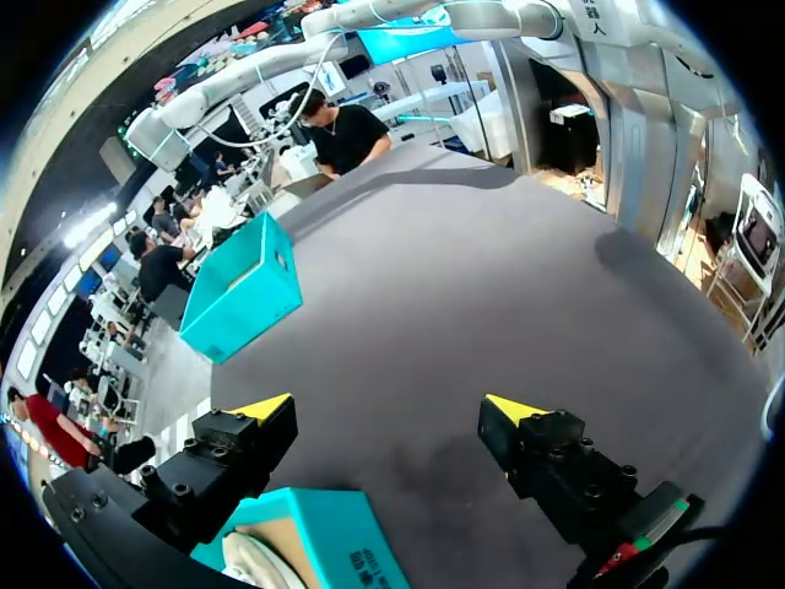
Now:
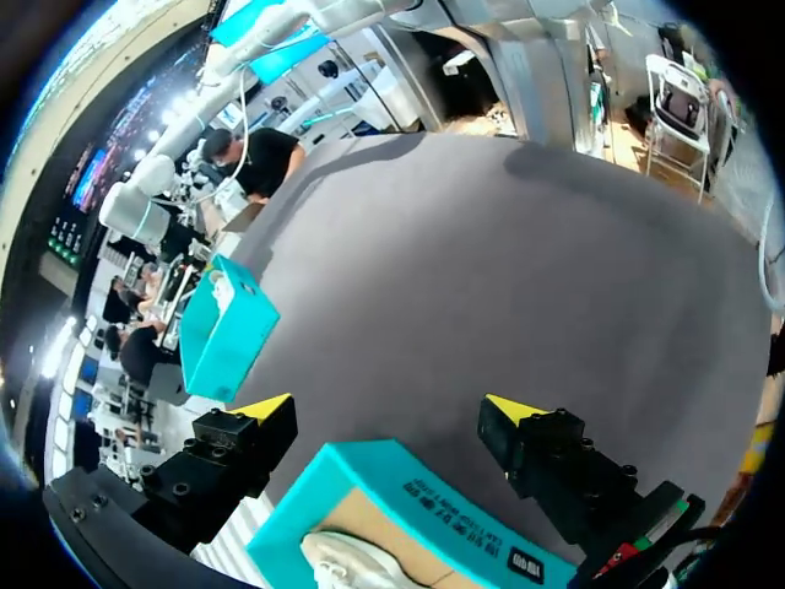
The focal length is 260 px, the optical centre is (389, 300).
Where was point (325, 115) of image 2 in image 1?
[422, 117]
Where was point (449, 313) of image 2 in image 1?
[481, 386]
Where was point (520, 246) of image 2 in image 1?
[583, 342]
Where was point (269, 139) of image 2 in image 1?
[360, 118]
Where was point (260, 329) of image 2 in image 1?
[276, 308]
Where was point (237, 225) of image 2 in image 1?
[299, 189]
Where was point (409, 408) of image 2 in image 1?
[395, 466]
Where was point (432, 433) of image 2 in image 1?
[407, 502]
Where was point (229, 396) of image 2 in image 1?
[220, 358]
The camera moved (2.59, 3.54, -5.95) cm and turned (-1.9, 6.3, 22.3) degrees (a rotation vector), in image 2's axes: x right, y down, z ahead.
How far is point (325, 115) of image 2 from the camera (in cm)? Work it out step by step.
Match in image 1: (422, 117)
Lens distortion: too large to triangulate
Depth by eye ≈ 399.1 cm
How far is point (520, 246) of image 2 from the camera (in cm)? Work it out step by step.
Match in image 1: (583, 342)
Lens distortion: too large to triangulate
Depth by eye ≈ 36.8 cm
